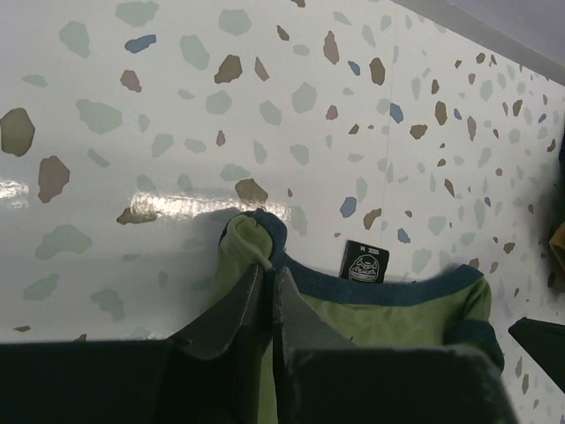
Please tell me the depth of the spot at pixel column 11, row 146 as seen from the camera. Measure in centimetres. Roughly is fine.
Approximately 15 cm
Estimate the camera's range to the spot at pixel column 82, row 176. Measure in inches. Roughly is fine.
Approximately 6 in
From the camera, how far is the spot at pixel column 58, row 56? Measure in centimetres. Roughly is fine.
Approximately 15 cm
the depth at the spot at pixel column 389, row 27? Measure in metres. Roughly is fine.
Approximately 0.25 m
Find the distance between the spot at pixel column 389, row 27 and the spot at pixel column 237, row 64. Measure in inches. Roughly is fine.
Approximately 5 in
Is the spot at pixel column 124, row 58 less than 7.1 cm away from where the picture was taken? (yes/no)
No
